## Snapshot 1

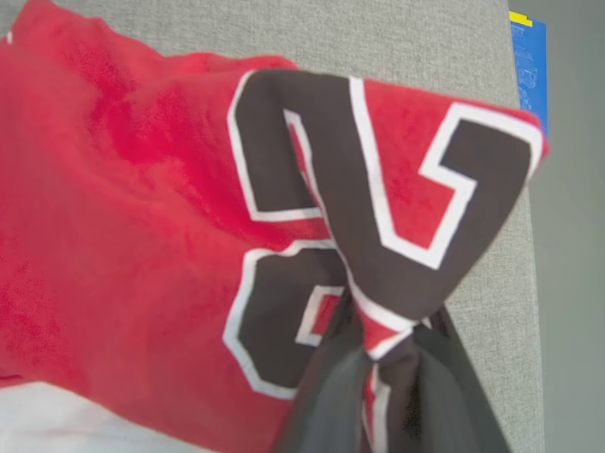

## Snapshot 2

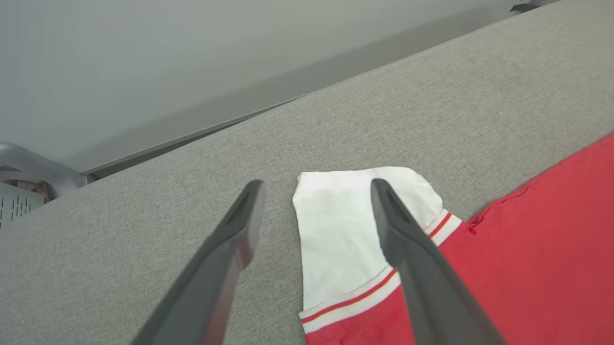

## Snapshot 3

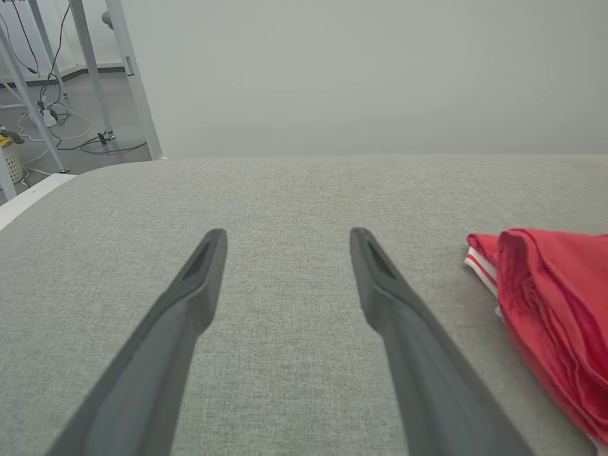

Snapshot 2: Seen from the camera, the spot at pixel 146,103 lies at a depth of 0.44 m.
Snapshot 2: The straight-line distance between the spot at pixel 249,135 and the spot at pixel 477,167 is 0.24 m.
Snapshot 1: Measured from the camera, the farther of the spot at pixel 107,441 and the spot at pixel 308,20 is the spot at pixel 308,20.
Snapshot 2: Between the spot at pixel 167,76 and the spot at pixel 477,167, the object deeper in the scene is the spot at pixel 167,76.
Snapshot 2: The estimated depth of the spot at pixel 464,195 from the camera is 0.25 m.
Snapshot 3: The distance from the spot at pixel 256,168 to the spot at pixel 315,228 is 0.15 m.
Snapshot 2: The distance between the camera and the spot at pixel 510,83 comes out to 0.31 m.
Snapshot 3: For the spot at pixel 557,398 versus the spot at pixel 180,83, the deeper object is the spot at pixel 180,83.
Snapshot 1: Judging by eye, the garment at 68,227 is 0.15 m from the camera.
